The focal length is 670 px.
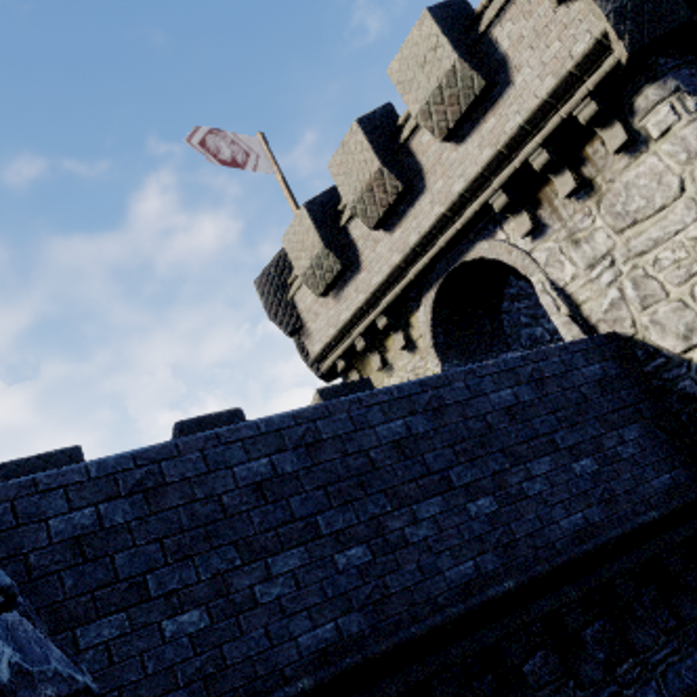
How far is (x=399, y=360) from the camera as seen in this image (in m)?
15.2

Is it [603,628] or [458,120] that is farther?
[458,120]

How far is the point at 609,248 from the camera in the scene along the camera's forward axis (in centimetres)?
1091

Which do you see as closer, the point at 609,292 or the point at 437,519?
the point at 437,519

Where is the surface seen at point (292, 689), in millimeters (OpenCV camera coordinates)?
(-533, 3024, 6003)

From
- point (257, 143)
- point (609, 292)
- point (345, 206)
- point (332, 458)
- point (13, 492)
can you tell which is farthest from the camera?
point (257, 143)

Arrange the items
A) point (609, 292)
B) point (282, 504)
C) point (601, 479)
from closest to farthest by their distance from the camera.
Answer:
point (282, 504), point (601, 479), point (609, 292)

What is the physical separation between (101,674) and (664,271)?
900 cm

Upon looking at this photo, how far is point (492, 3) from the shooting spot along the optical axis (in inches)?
443

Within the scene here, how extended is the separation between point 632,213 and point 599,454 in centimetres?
365

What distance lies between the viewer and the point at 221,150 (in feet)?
57.5

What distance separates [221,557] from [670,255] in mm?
7647

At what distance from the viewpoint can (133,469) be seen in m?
6.32

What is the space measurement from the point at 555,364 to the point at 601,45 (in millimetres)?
4502

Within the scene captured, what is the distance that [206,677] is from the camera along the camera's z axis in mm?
5760

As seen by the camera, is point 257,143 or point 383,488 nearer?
point 383,488

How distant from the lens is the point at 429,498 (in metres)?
7.82

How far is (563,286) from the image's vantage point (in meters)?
11.6

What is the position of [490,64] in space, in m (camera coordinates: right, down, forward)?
(2.23, -4.67, 11.39)

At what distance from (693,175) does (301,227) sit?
8.12m

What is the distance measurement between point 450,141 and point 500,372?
16.2 ft

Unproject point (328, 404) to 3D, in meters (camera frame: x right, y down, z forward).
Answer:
(-0.28, 0.63, 7.80)

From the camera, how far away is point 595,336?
1073cm
